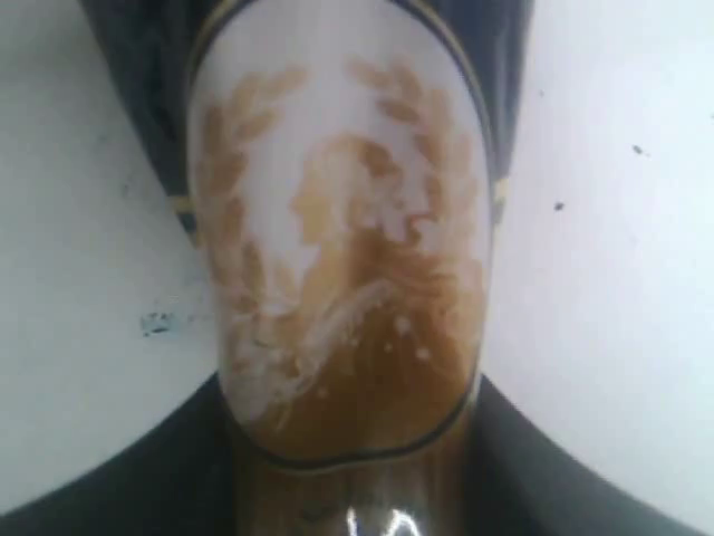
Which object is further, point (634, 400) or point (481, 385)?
point (634, 400)

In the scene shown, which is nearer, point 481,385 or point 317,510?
point 317,510

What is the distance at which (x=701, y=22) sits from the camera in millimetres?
118

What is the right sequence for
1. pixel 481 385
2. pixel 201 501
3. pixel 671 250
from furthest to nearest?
pixel 671 250 > pixel 481 385 > pixel 201 501

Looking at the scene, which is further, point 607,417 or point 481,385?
point 607,417

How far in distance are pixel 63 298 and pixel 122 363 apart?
0.018 m

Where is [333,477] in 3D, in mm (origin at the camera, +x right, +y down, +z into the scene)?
(-3, 30, 72)

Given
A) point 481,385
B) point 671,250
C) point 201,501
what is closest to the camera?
point 201,501

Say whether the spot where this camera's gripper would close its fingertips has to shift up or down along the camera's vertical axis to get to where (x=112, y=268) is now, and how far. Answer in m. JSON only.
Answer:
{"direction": "up", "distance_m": 0.027}

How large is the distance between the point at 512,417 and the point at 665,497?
79mm

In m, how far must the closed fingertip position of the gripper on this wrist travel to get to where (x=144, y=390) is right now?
0.045

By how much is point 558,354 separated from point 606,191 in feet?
0.127

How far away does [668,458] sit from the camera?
0.137 meters

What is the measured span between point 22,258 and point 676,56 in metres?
0.143

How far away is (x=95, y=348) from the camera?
117mm

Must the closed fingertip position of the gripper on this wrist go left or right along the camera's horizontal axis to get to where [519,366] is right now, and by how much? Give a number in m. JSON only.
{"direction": "right", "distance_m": 0.039}

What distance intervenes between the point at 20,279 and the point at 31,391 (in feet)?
0.080

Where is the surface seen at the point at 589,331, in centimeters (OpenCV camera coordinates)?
(5.4, 2.0, 12.9)

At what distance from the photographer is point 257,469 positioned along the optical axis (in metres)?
0.075

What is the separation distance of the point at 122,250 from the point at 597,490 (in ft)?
0.312

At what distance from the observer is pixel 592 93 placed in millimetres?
118

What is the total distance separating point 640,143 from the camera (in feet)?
0.398

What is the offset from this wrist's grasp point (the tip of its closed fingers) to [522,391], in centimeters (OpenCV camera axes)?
(4.0, 0.3, 1.0)

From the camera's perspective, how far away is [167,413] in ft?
0.399

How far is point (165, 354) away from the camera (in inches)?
4.69

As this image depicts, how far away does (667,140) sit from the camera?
0.122 m

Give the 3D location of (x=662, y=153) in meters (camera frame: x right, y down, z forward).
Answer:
(0.067, -0.020, 0.122)
